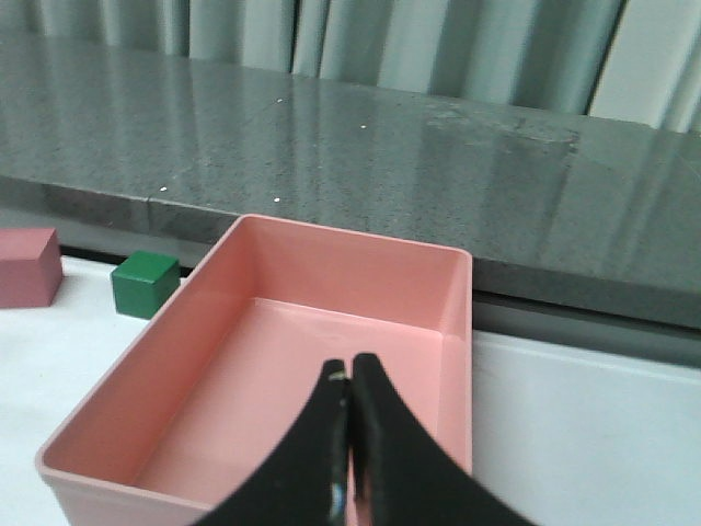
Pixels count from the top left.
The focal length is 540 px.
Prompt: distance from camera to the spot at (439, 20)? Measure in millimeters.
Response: 1038 millimeters

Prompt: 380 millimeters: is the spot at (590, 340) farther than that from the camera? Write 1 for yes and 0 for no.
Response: 1

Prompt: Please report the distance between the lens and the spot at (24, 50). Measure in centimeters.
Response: 107.5 centimeters

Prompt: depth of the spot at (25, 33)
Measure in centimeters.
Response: 121.1 centimeters

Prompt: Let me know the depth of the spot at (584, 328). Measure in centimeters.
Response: 56.6 centimeters

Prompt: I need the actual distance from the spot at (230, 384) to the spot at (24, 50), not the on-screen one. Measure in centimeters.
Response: 94.8 centimeters

